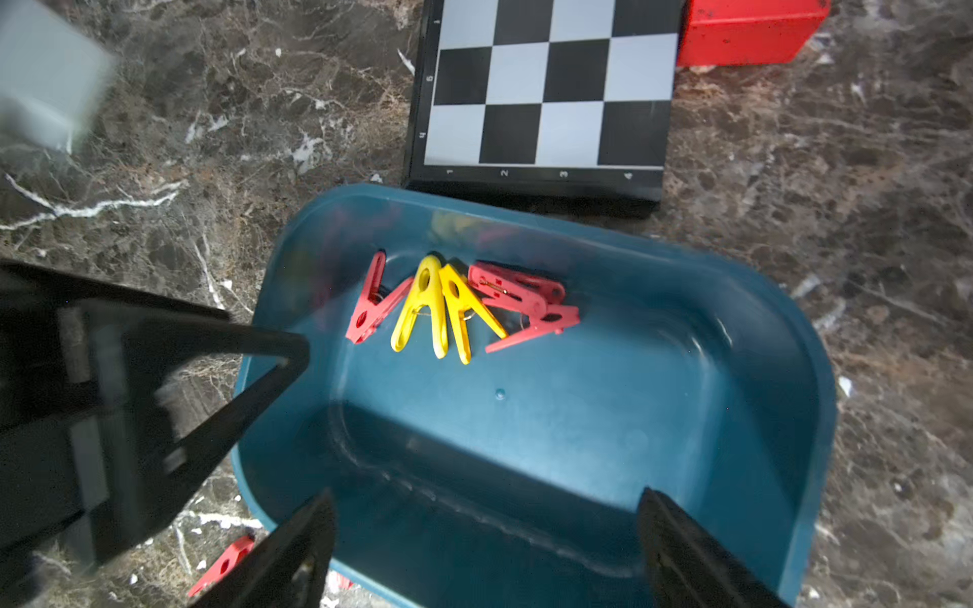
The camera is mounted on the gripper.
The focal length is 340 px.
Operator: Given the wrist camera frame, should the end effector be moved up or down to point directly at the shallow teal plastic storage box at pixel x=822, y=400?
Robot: up
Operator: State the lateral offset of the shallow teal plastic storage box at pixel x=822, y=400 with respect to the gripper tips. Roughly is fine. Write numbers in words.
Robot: one hundred sixteen millimetres to the right
